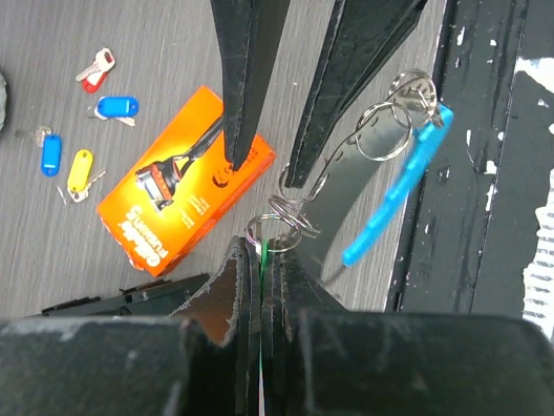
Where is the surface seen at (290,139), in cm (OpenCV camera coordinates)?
(1.3, -6.9, 41.1)

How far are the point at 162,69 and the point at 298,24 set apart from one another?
15.4 centimetres

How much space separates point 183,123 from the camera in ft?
1.351

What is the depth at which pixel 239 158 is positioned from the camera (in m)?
0.147

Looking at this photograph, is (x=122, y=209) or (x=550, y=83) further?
(x=122, y=209)

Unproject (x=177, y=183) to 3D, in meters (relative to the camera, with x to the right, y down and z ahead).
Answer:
(-0.099, -0.025, 0.412)

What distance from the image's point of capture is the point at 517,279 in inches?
14.30

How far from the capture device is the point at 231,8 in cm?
10.8

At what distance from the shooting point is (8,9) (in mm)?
484

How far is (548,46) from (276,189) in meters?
0.276

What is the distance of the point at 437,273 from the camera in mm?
379

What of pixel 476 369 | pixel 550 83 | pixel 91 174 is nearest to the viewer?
pixel 476 369

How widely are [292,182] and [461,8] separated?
338 millimetres

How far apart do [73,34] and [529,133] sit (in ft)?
1.602

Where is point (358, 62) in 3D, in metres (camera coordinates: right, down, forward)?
(0.021, -0.039, 0.108)

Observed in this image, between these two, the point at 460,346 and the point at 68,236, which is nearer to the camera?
the point at 460,346

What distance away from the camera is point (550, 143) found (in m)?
0.358

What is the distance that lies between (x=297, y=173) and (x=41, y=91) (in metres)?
0.456

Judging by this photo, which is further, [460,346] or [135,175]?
[135,175]

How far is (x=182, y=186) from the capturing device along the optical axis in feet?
1.347

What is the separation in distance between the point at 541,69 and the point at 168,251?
0.385 metres

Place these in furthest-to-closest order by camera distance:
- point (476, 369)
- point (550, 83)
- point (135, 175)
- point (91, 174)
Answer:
point (91, 174), point (135, 175), point (550, 83), point (476, 369)

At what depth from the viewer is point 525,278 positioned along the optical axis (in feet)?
1.188
